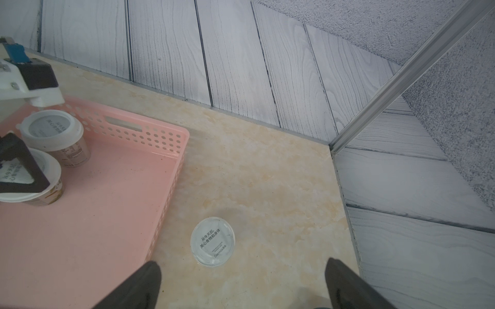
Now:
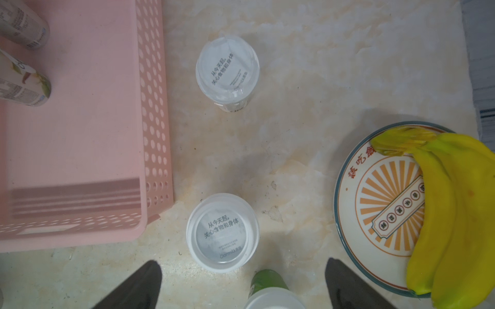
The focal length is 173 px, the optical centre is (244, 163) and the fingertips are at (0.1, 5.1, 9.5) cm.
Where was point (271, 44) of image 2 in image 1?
[244, 219]
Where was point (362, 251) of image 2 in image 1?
out of view
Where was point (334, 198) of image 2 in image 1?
out of view
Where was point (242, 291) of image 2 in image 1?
out of view
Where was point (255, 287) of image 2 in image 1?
out of view
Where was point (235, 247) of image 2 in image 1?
out of view
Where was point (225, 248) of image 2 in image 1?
out of view
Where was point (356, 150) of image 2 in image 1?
out of view
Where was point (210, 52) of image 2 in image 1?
[205, 223]
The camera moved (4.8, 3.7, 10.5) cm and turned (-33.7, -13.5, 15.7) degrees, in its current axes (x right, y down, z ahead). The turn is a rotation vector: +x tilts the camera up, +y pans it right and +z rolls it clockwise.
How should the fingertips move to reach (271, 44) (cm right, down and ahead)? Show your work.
Same point in image 1: (244, 219)
Lens distortion: small, but non-square pixels can throw off triangulation
Depth by eye ≈ 25.0 cm
Right of the camera ≈ 3.9 cm
Down from the camera ≈ -16.0 cm
Offset = (right, down, depth) - fingertips = (3.9, -16.0, 25.0) - (0.1, 5.1, 9.5) = (3.8, -21.1, 15.5) cm
Between the fingers? no
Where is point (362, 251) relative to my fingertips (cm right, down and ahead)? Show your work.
Same point in image 1: out of view, so can't triangulate
Depth by eye ≈ 21.9 cm
Right of the camera ≈ 15.0 cm
Down from the camera ≈ 10.3 cm
Offset = (right, down, depth) - fingertips = (15.0, 10.3, 21.9) - (0.1, 5.1, 9.5) = (14.9, 5.2, 12.4) cm
Between the fingers? no
